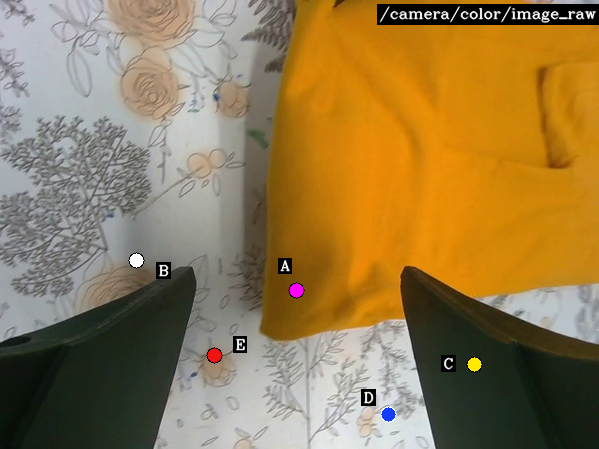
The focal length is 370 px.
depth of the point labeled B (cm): 18
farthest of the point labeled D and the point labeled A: point labeled D
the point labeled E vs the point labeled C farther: point labeled E
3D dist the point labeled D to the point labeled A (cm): 12
